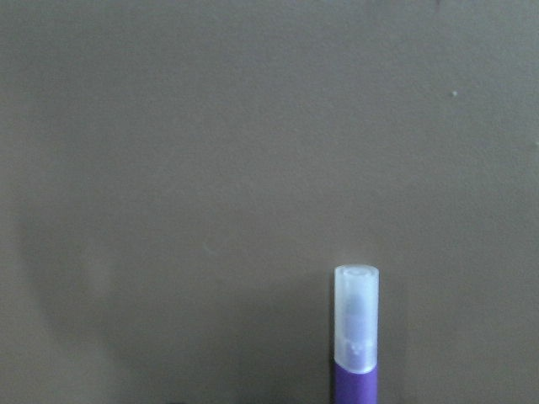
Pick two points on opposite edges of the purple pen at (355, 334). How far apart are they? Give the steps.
Real size ≈ 1.5 cm
Edge pixels: (334, 334), (376, 334)
Size in pixels = 376 − 334 = 42 px
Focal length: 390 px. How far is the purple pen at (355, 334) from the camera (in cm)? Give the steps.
Depth = focal length × real size / size in pixels = 390 × 1.5 / 42 = 13.9 cm
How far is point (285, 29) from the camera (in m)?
0.135
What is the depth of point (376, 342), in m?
0.143
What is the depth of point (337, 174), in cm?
14.2
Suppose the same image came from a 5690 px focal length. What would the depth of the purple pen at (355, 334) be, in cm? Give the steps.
Depth = focal length × real size / size in pixels = 5690 × 1.5 / 42 = 203.2 cm
